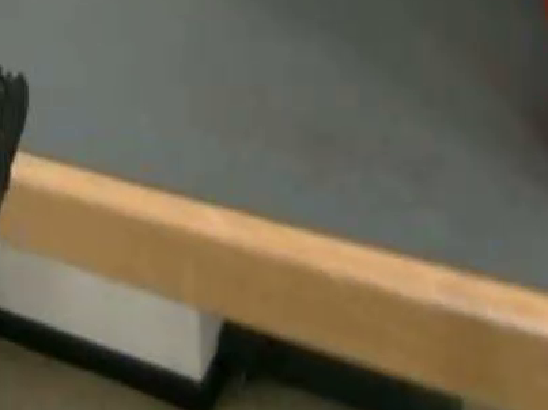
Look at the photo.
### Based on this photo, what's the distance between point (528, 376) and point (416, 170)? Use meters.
0.071 meters

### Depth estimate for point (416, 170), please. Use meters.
0.257 meters

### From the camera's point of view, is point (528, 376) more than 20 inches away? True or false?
false

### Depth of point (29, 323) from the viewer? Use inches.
52.1 inches

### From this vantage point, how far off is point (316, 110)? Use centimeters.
28.9 centimeters

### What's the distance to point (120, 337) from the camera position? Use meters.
1.257 meters

